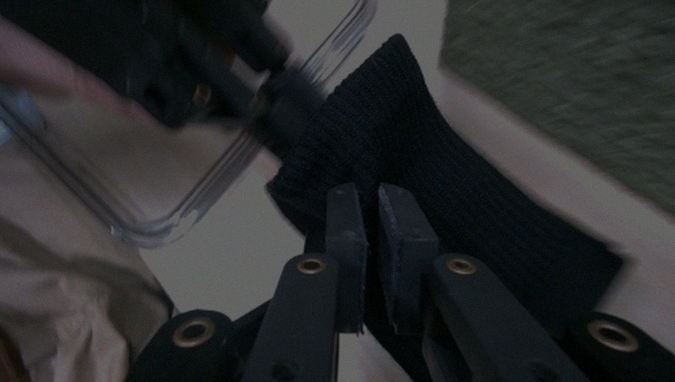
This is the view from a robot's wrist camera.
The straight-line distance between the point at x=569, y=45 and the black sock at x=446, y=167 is 5.9 cm.
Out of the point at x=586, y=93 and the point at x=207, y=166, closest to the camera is the point at x=586, y=93.
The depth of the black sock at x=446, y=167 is 11.6 cm.
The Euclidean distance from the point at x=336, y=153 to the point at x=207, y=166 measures 10.5 cm.
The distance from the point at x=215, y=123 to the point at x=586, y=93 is 13.3 cm.
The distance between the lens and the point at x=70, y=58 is 8.2 cm.
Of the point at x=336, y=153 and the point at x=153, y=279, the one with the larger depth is the point at x=153, y=279.
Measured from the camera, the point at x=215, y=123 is 11.5 cm away.
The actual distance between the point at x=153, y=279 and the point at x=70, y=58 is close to 18.8 cm.
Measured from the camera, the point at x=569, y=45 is 11.6 cm away.
